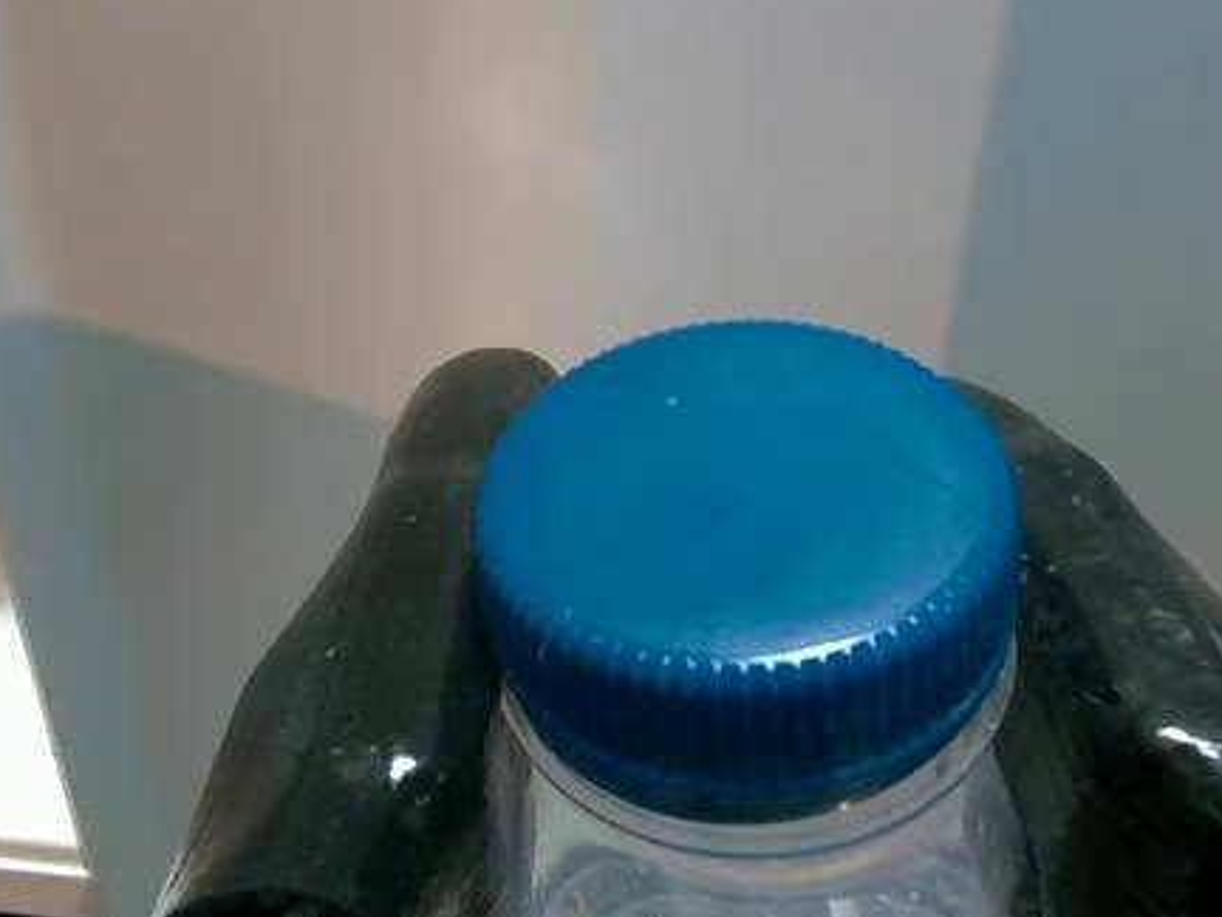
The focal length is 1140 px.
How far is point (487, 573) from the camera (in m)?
0.062
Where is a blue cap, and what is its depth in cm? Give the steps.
Location: (748, 525)
Opposite edges: (479, 571), (1016, 571)
Size in pixels = 1016 - 479 = 537 px
True size: about 2.9 cm
Distance = focal length * true size / size in pixels = 1140 * 2.9 / 537 = 6.2 cm
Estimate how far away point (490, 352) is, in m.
0.089
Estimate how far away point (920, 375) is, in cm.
7.0
